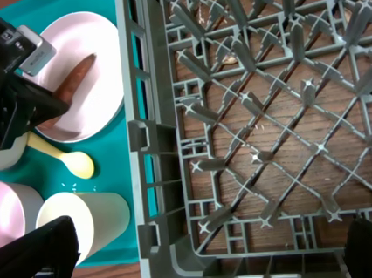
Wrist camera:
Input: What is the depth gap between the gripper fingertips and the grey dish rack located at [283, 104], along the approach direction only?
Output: 23 cm
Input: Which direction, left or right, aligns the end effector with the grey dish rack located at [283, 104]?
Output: Right
